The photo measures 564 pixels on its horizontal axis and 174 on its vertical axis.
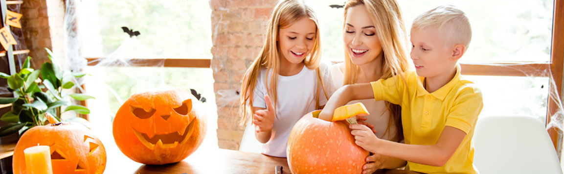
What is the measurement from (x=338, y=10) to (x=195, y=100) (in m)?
1.51

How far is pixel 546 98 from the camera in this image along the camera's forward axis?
2187mm

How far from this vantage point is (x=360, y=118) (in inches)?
44.7

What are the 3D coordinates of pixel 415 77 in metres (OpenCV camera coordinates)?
(0.46, -0.03, 1.32)

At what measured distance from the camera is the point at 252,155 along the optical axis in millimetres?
1343

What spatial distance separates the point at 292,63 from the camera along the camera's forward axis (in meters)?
1.71

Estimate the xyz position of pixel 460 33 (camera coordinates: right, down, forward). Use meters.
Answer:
(0.53, -0.16, 1.13)

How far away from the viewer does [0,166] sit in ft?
10.1

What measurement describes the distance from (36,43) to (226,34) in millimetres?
1917

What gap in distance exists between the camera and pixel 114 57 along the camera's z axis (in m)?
3.32

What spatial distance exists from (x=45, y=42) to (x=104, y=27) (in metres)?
0.53

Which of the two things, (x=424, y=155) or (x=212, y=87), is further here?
(x=212, y=87)

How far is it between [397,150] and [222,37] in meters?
1.85

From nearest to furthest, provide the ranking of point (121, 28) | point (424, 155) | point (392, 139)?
point (424, 155)
point (392, 139)
point (121, 28)

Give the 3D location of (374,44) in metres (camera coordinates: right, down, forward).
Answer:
(0.34, -0.15, 1.39)

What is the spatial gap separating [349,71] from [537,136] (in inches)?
34.9

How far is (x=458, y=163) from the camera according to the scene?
125cm

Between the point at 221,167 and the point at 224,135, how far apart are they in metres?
1.66

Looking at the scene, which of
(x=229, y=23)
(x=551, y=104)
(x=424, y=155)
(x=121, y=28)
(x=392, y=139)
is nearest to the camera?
(x=424, y=155)

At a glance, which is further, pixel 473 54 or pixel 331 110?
pixel 473 54

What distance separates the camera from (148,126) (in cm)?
120

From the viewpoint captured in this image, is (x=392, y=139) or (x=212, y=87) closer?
(x=392, y=139)

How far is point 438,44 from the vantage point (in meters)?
1.13
